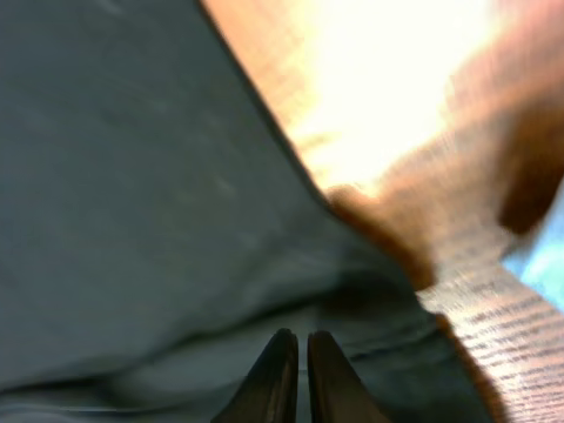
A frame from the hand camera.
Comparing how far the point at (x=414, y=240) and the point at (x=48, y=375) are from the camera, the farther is the point at (x=48, y=375).
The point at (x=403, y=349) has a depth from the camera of 12.9 centimeters.
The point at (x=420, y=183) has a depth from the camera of 11.2 centimeters.
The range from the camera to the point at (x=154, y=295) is 17.6 centimeters.
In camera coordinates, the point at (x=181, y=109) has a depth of 13.9 centimeters.
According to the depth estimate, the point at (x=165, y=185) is 15.3 centimeters from the camera.
